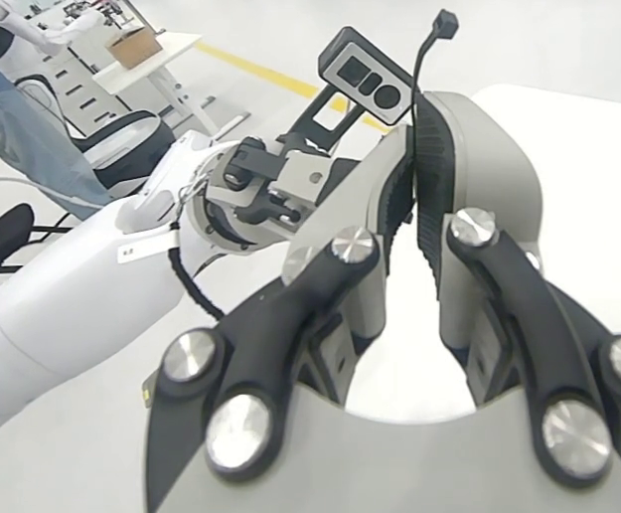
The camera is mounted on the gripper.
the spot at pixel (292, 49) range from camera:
11 ft
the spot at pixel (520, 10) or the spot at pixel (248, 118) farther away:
The spot at pixel (248, 118)
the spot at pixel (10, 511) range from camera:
6 ft
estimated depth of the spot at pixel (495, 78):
6 ft
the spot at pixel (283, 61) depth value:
11 ft
